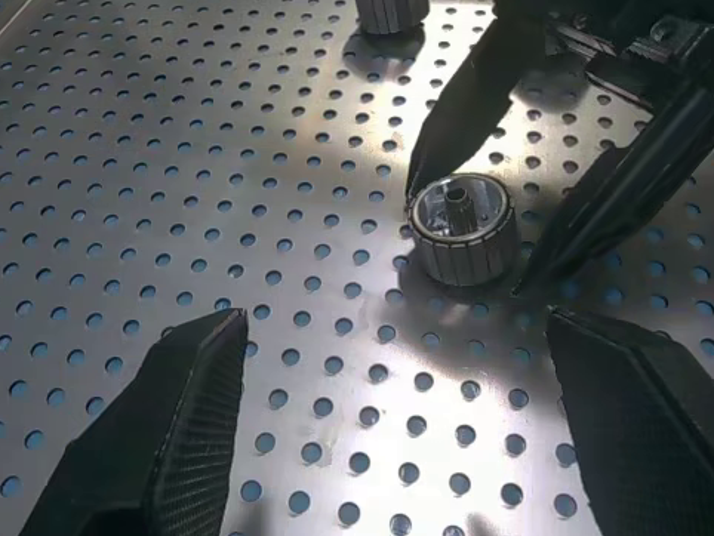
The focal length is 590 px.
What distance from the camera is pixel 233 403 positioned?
9.2cm

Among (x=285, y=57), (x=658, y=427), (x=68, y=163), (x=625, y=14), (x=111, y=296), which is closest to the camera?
(x=658, y=427)

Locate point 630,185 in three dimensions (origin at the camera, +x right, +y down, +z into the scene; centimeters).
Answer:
(7.7, -2.3, 16.5)

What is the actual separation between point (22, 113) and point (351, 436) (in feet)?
0.743

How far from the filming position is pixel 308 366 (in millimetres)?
193

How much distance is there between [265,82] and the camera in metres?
0.278

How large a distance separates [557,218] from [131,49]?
0.237 meters

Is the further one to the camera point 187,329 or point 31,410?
point 31,410

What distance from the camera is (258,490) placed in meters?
0.174

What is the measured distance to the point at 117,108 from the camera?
0.894ft

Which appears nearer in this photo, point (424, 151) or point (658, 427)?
point (658, 427)

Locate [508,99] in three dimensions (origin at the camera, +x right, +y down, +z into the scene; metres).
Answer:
(0.056, -0.062, 0.216)

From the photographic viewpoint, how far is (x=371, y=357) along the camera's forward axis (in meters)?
0.195

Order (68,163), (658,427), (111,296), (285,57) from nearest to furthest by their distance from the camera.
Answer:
(658,427) → (111,296) → (68,163) → (285,57)

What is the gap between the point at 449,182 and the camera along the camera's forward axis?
204mm

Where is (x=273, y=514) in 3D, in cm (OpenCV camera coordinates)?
(-2.5, 7.3, 17.0)

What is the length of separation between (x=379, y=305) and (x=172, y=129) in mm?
133

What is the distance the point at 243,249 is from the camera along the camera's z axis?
22.1cm

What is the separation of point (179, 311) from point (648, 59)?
16.9 centimetres

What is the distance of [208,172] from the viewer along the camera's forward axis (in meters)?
0.247

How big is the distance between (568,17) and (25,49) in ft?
0.907

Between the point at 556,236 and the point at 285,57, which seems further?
the point at 285,57

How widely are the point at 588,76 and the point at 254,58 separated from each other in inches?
6.42
